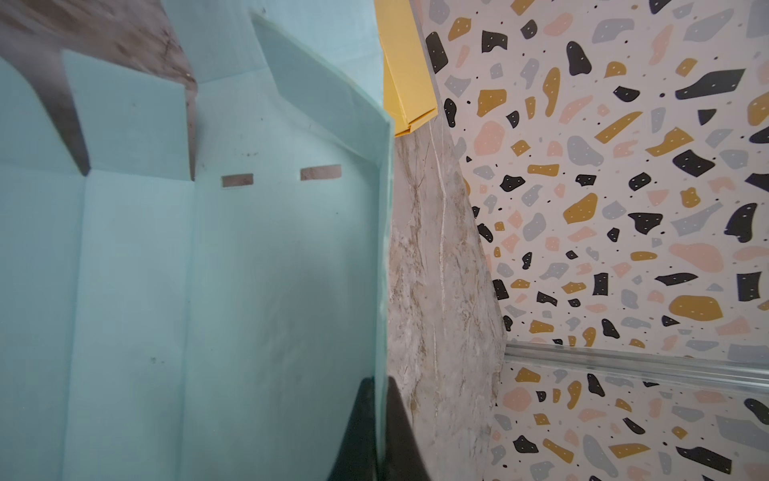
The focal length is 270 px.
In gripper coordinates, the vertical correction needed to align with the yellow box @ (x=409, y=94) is 0.08 metres up.
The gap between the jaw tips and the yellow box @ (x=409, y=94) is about 0.29 metres.
